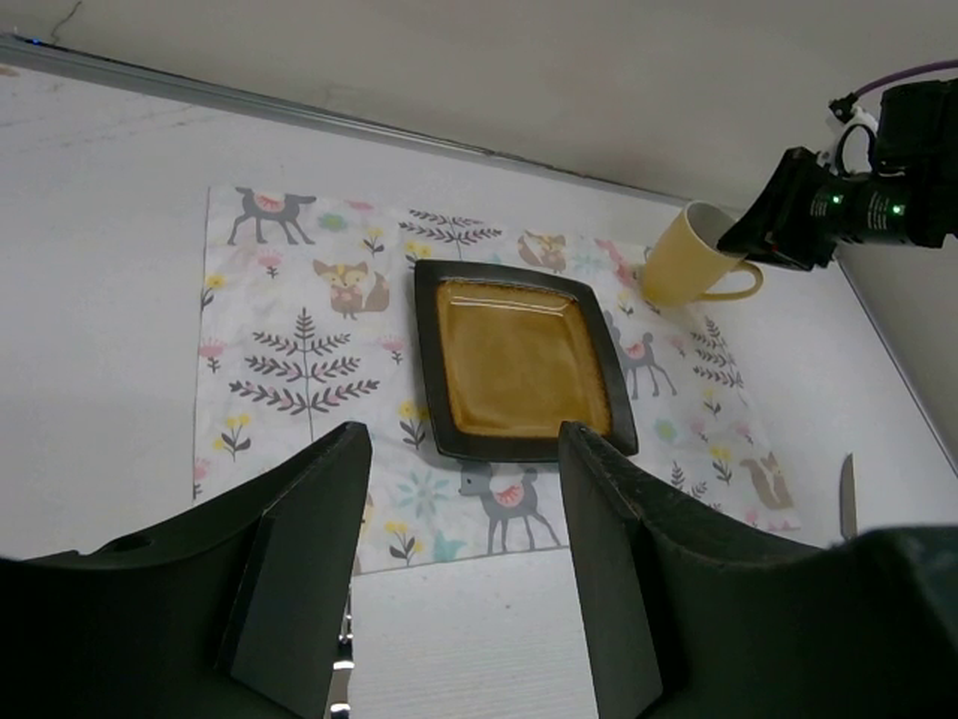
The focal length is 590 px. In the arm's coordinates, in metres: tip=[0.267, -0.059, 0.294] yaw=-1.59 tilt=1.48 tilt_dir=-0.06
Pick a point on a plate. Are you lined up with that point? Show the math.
Plate: pixel (517, 351)
Spot straight below the gripper: (314, 625)
Offset right in the image ≈ 0.148 m
Offset up in the image ≈ 0.245 m
Image right, in the arm's axes = (cos(yaw), sin(yaw)) = (cos(-1.59), sin(-1.59)) = (-0.019, -1.000)
Image up, in the arm's axes = (-sin(yaw), cos(yaw)) = (1.000, -0.019)
Move = offset right · image right + offset up · image up = 0.148 · (-0.019, -1.000) + 0.245 · (1.000, -0.019) = (0.242, -0.153) m
Goal = tip + move = (0.267, -0.059) + (0.242, -0.153) = (0.509, -0.212) m
Distance to move = √(0.242² + (-0.153)²) = 0.286 m
Lined up (within 0.02 m)? 0.286 ≥ 0.02, so no
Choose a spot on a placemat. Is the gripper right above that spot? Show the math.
Placemat: pixel (307, 337)
Spot straight below the gripper: (314, 625)
Offset right in the image ≈ -0.037 m
Offset up in the image ≈ 0.215 m
Image right, in the arm's axes = (cos(yaw), sin(yaw)) = (cos(-1.59), sin(-1.59)) = (-0.019, -1.000)
Image up, in the arm's axes = (-sin(yaw), cos(yaw)) = (1.000, -0.019)
Move = offset right · image right + offset up · image up = -0.037 · (-0.019, -1.000) + 0.215 · (1.000, -0.019) = (0.216, 0.033) m
Goal = tip + move = (0.267, -0.059) + (0.216, 0.033) = (0.483, -0.026) m
Distance to move = √(0.216² + 0.033²) = 0.219 m
Lined up (within 0.02 m)? 0.219 ≥ 0.02, so no
